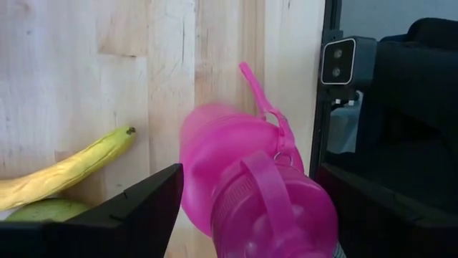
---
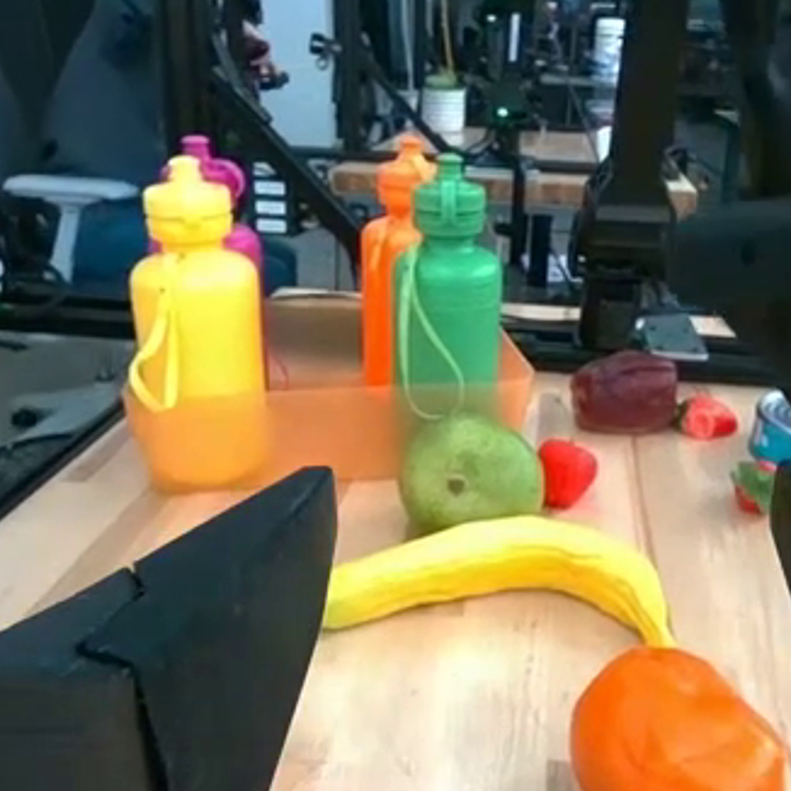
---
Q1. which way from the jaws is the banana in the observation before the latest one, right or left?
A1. Left

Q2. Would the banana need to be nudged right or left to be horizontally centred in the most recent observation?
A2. Left

